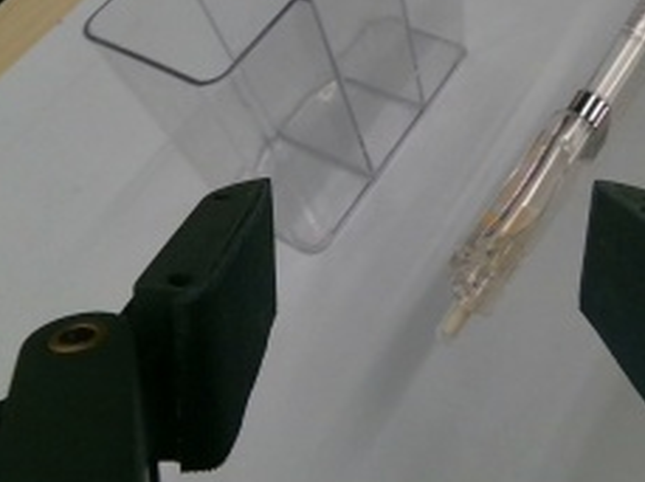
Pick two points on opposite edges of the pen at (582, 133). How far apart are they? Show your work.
Real size: about 1.2 cm
Edge pixels: (555, 114), (599, 145)
Size in pixels = sqrt((599 - 555)^2 + (145 - 114)^2) = 54 px
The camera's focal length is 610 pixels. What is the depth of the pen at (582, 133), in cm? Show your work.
Distance from the camera = focal length * real size / size in pixels = 610 * 1.2 / 54 = 13.6 cm
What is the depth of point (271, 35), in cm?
17.3
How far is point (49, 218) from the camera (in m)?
0.29
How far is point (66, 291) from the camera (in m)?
0.27
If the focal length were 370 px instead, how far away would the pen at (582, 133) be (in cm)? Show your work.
Distance from the camera = focal length * real size / size in pixels = 370 * 1.2 / 54 = 8.2 cm
